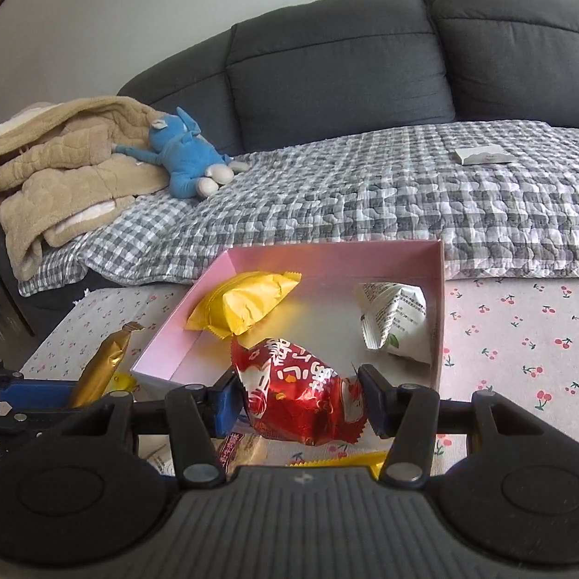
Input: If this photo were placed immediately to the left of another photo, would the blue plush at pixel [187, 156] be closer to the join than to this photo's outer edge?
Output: no
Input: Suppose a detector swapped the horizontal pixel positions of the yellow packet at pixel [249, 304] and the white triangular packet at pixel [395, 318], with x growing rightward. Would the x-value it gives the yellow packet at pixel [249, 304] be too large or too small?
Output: too large
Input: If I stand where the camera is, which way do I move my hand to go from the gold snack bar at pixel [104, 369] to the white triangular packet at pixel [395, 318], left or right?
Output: right
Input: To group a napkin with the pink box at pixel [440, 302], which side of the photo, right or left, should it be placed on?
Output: right
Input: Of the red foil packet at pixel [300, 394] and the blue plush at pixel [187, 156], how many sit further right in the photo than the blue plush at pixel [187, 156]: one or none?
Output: one
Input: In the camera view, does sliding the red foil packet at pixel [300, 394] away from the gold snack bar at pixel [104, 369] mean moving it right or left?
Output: right
